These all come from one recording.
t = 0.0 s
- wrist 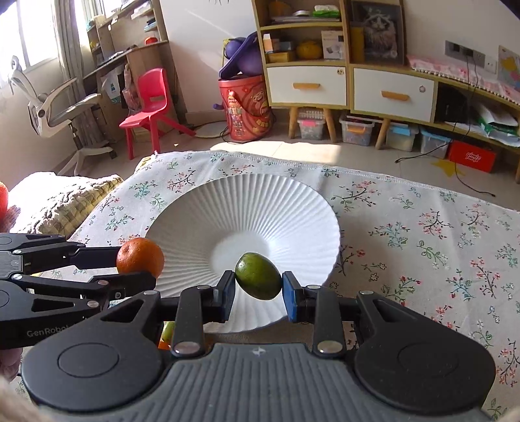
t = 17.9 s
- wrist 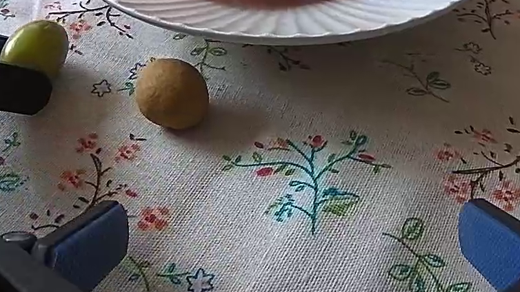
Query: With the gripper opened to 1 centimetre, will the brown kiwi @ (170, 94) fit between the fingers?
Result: no
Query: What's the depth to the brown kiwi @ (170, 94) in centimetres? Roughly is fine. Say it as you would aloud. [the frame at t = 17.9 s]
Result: eighteen centimetres
